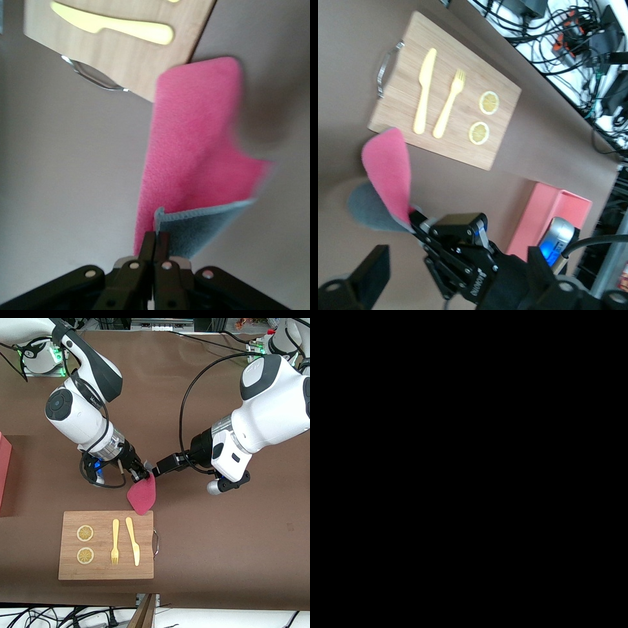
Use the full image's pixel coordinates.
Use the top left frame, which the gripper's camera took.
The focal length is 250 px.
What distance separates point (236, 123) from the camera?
Close to 33.7 centimeters.

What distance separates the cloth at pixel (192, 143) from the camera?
Close to 23.7 centimeters.

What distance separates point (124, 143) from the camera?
Close to 42.2 centimeters.

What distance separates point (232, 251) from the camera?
Close to 44.5 centimeters.

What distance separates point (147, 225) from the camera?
Close to 16.9 centimeters.

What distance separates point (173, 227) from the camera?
Close to 15.9 centimeters.

